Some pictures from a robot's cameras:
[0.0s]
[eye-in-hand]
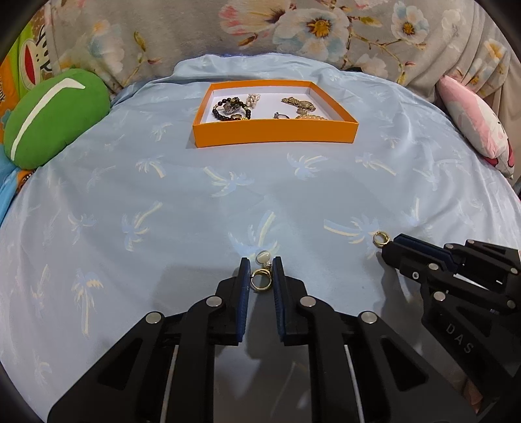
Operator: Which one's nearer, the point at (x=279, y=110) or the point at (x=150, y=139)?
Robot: Looking at the point at (x=279, y=110) and the point at (x=150, y=139), what sits nearer the lens is the point at (x=150, y=139).
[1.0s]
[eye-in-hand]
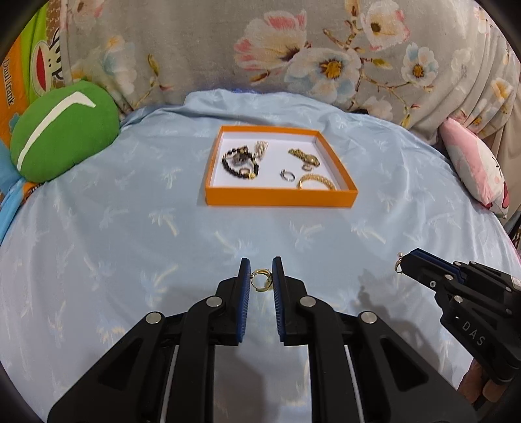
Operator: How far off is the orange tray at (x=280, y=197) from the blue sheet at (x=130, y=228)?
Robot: In the real scene, the blue sheet at (x=130, y=228) and the orange tray at (x=280, y=197) are separated by 7.8 inches, point to point.
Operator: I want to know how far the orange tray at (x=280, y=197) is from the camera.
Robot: From the look of it, the orange tray at (x=280, y=197) is 9.9 inches from the camera.
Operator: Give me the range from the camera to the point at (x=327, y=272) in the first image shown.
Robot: The point at (x=327, y=272) in the first image shown appears at a camera distance of 5.0 inches.
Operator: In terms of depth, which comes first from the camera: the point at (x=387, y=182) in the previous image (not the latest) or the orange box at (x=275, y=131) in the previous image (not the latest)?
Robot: Comparing how far the point at (x=387, y=182) in the previous image (not the latest) and the orange box at (x=275, y=131) in the previous image (not the latest) are from the camera, the nearer is the point at (x=387, y=182) in the previous image (not the latest).
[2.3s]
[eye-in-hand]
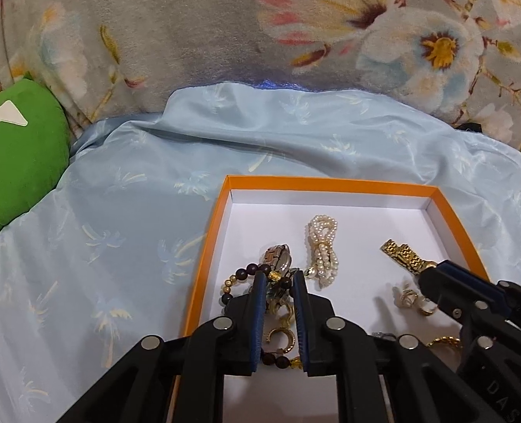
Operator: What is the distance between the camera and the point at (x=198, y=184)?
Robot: The point at (x=198, y=184) is at a depth of 9.6 inches.
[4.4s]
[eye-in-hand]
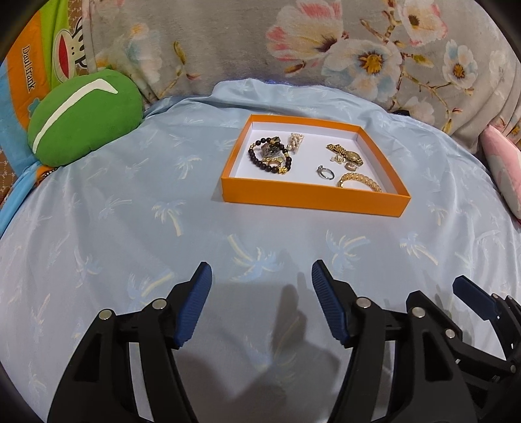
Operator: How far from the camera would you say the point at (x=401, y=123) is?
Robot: The camera sees the point at (x=401, y=123) at a depth of 14.4 inches.
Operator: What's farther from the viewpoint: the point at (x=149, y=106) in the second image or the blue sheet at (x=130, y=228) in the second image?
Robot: Of the two, the point at (x=149, y=106) in the second image and the blue sheet at (x=130, y=228) in the second image, the farther is the point at (x=149, y=106) in the second image.
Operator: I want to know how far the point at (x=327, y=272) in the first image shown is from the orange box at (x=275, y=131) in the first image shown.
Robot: Going straight from the point at (x=327, y=272) in the first image shown to the orange box at (x=275, y=131) in the first image shown covers 6.5 inches.
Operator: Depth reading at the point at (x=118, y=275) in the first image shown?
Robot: The point at (x=118, y=275) in the first image shown lies at roughly 4.7 inches from the camera.
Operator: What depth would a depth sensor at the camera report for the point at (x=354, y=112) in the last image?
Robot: From the lens, the point at (x=354, y=112) in the last image is about 14.6 inches away.
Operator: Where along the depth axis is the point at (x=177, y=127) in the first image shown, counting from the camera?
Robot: In camera coordinates, the point at (x=177, y=127) in the first image shown has a depth of 10.5 inches.
